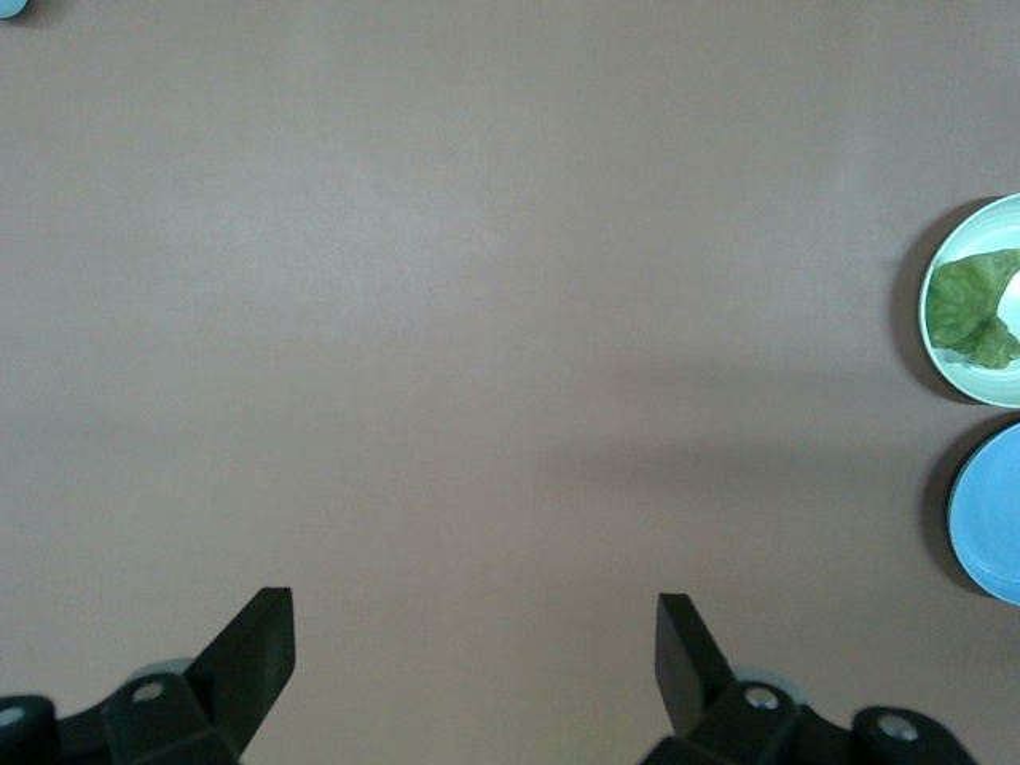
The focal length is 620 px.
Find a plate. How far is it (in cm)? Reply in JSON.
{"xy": [982, 502], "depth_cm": 60.7}
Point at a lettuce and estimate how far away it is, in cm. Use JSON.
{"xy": [968, 286], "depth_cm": 55.7}
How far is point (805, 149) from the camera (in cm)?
57.4
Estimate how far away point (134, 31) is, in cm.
57.4
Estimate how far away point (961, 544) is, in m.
0.61
